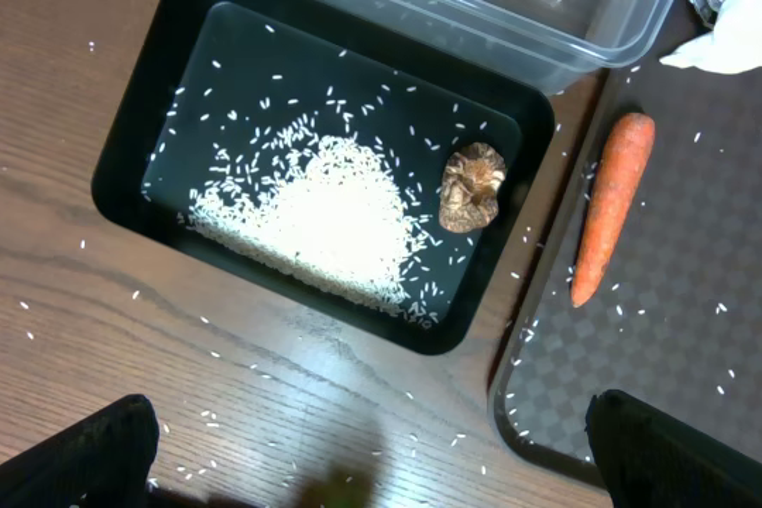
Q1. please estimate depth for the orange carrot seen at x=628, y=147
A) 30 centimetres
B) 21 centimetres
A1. A)

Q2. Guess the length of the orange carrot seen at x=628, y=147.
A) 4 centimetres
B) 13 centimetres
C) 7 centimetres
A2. B)

